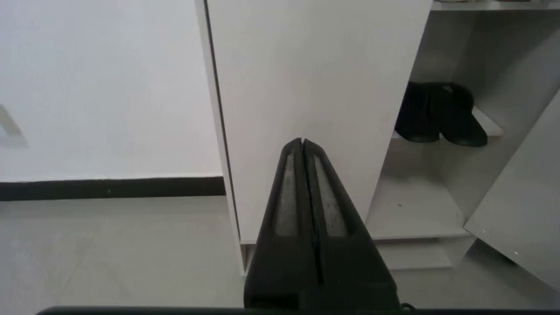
Tell me if the point at (441,241) is farther away than the point at (545,220). Write 1 for yes and 0 for no.
1
hey which is further back, the point at (275,66) or the point at (524,200)
the point at (524,200)
Less than 330 mm between the lens and the point at (35,262)? Write 1 for yes and 0 for no.
0
how far away is the point at (518,206) from the camera in this shot
Roughly is fine.
481 mm
Estimate the camera's range to the point at (45,97). Roughly is fine.
625 mm
